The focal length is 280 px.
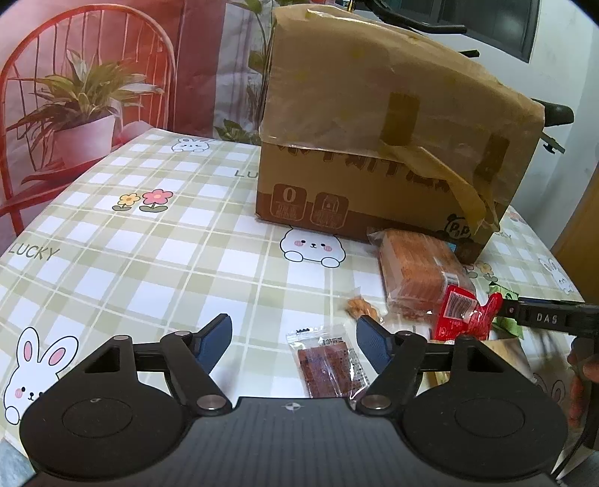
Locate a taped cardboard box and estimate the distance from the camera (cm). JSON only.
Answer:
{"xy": [374, 124], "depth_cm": 22.5}

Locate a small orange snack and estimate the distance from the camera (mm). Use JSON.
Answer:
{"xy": [361, 306], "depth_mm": 229}

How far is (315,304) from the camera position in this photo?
240 mm

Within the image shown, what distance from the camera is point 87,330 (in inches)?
7.01

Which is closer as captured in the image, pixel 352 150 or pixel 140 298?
pixel 140 298

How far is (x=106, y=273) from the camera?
22.4 cm

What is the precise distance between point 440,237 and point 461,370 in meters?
0.264

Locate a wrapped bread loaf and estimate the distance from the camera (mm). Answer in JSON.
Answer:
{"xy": [416, 270], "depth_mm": 226}

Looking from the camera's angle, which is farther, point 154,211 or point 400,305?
point 154,211

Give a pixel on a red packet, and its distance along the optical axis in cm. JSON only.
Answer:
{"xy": [460, 314], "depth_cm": 21.5}

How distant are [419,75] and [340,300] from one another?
21.4cm

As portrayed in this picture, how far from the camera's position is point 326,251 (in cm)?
29.5

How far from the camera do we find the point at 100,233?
26.1 cm

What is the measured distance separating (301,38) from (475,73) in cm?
15.7

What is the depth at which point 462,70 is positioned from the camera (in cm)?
17.2

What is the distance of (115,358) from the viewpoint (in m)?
0.078

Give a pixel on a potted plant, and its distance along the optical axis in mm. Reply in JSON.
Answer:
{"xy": [82, 112], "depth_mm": 376}

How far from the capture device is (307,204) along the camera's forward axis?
0.292 metres

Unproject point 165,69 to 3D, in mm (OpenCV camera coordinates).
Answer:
(-274, -394, 458)

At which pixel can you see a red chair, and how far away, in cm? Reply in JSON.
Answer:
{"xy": [65, 170], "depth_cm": 41.1}

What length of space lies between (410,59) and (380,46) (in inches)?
1.07

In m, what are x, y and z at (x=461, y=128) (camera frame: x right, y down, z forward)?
(0.158, -0.117, 0.210)

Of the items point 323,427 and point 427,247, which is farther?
point 427,247
